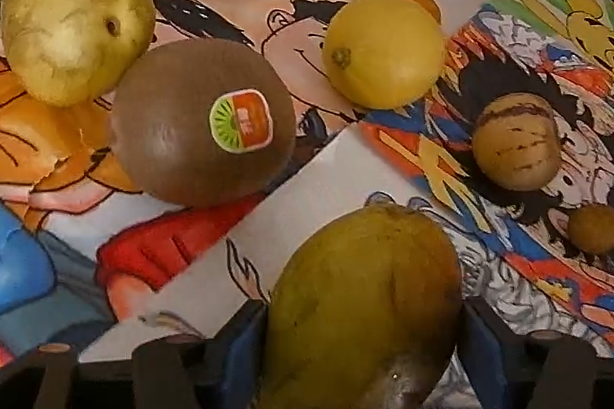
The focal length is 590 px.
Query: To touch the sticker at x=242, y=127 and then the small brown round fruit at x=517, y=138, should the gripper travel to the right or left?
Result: right
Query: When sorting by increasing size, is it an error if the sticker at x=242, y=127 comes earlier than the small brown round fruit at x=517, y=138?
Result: no
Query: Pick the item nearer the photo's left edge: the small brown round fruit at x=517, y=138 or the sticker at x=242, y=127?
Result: the sticker
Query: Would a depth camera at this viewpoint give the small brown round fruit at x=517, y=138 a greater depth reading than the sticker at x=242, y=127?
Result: yes
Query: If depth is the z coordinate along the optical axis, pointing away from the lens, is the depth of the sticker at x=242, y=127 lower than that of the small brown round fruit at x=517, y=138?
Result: yes
